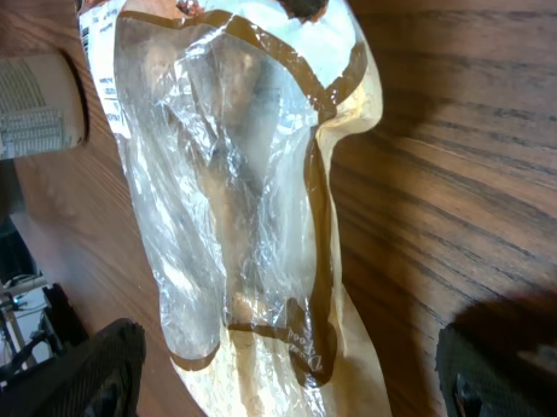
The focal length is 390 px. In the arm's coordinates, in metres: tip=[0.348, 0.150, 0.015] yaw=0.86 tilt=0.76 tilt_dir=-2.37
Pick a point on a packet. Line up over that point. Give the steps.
Packet: at (237, 84)
Going straight down, the gripper lands at: (313, 331)
Error right in the picture ~ -0.020 m
Error up in the picture ~ 0.059 m
Picture right, in the arm's axes = (cos(yaw), sin(yaw)) = (cos(0.86), sin(0.86)) = (0.652, 0.758)
Picture up, in the arm's axes = (-sin(yaw), cos(yaw)) = (-0.758, 0.652)
Move = error right * picture right + error up * picture up = -0.020 * (0.652, 0.758) + 0.059 * (-0.758, 0.652) = (-0.058, 0.023) m
Target = tip + move = (0.348, 0.150) + (-0.058, 0.023) = (0.290, 0.173) m
Distance to move = sqrt((-0.058)**2 + 0.023**2) = 0.062 m
Lined up before moving (within 0.02 m)? 0.062 >= 0.02, so no
